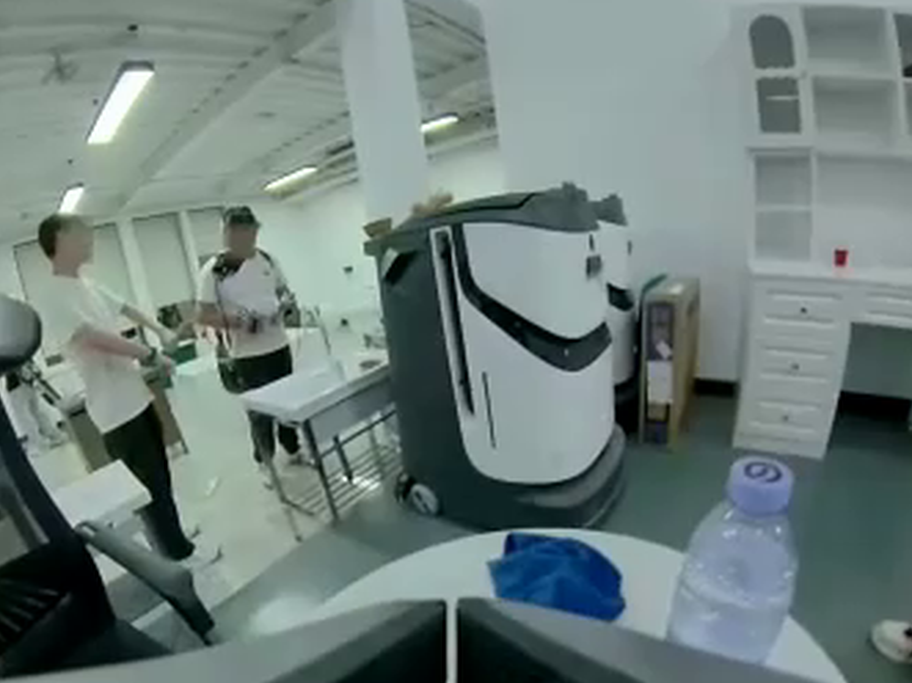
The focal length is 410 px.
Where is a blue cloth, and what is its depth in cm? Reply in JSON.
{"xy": [560, 574], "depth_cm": 32.3}
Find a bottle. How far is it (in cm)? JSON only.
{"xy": [739, 576], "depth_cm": 17.4}
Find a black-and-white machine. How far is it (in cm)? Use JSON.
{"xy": [494, 290], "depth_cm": 107.0}
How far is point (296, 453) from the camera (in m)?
2.45
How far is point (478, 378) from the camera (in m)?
1.18
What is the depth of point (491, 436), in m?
1.21
